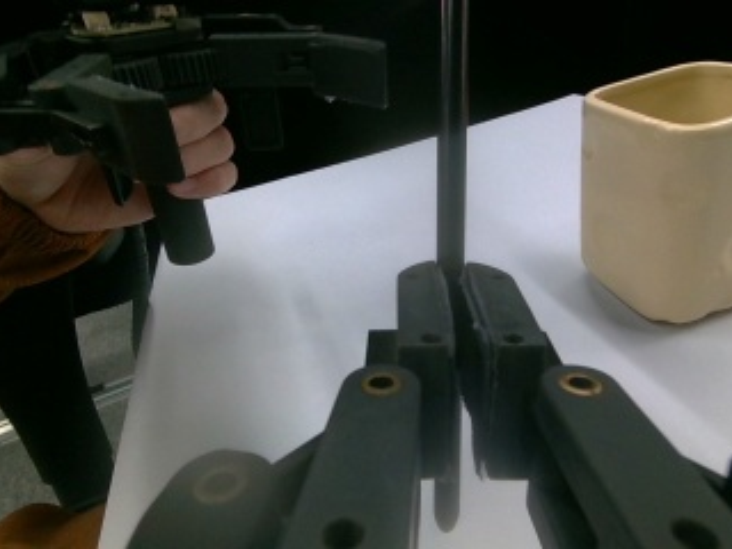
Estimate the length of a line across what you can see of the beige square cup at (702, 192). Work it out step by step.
True size ≈ 13.5 cm
Edge pixels: (696, 318), (710, 62)
Size in the image = sqrt((710 - 696)^2 + (318 - 62)^2) = 256 px
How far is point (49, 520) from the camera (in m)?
0.338
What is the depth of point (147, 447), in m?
0.258
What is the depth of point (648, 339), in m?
0.256
